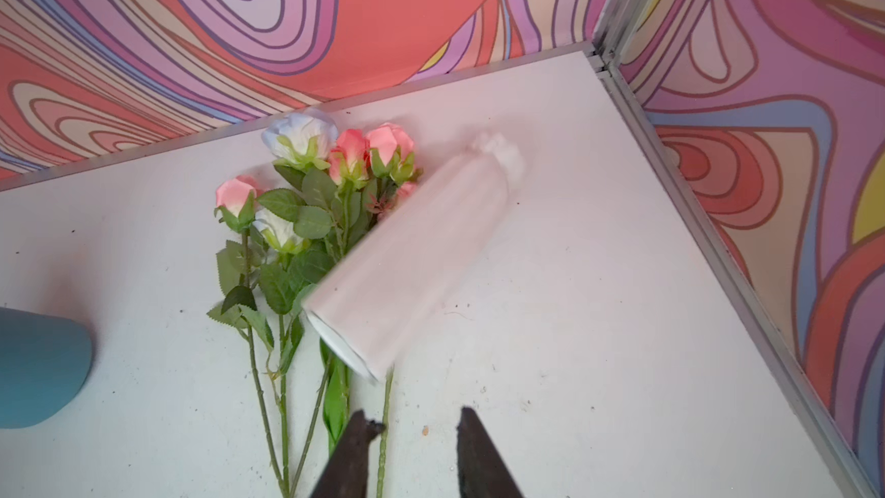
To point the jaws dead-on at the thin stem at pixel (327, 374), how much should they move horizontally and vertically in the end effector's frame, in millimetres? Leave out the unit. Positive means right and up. -82, -171
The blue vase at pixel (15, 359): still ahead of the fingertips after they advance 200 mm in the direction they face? no
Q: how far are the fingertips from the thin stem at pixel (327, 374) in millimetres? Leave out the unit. 256
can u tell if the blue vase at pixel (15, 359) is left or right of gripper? left
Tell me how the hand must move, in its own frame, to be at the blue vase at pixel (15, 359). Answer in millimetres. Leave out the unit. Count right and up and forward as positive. -349, -139, 156
